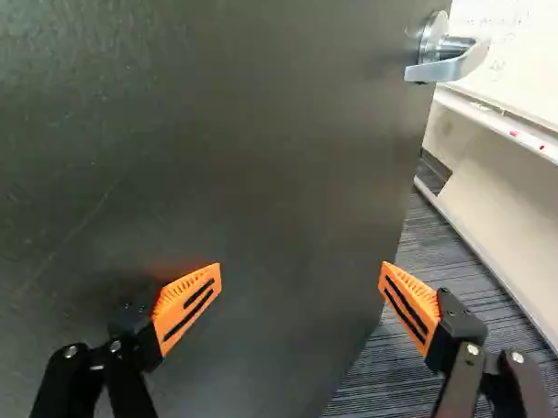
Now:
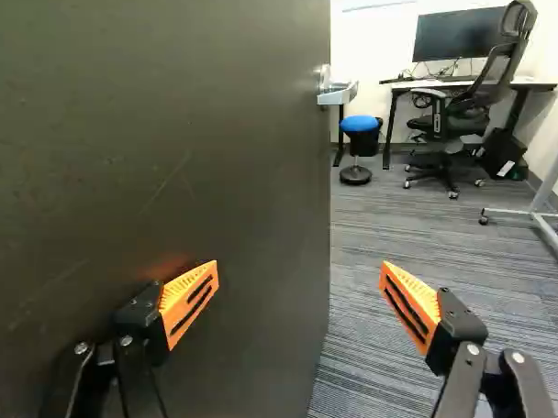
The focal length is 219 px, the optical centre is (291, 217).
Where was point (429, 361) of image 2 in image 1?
on the gripper
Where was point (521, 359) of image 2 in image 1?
on the gripper
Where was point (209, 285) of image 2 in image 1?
on the gripper
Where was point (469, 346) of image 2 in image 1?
on the gripper
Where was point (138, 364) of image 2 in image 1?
on the gripper
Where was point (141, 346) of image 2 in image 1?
on the gripper
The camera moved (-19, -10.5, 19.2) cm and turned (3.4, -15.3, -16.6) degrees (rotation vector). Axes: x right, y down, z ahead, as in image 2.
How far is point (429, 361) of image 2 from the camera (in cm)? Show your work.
Match in image 1: it moves with the camera, so can't triangulate
Depth ≈ 11.6 cm
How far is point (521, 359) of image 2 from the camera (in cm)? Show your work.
Match in image 1: it moves with the camera, so can't triangulate
Depth ≈ 9.3 cm
